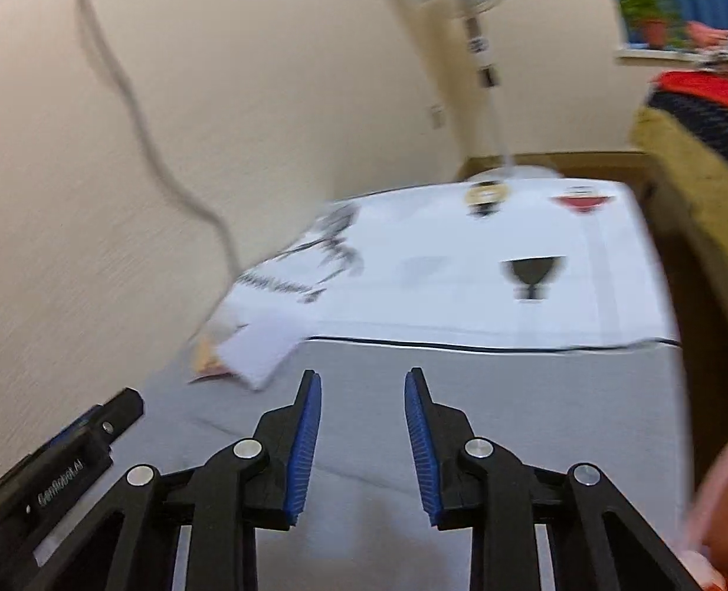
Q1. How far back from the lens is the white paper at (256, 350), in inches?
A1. 12.8

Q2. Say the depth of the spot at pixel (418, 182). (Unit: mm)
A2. 1018

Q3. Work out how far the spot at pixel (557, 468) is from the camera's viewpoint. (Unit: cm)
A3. 16.9

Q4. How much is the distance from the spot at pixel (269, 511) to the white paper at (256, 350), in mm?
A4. 272

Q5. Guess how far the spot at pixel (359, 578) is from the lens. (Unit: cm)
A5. 15.5

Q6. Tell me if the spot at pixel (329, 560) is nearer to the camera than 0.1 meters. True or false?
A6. False

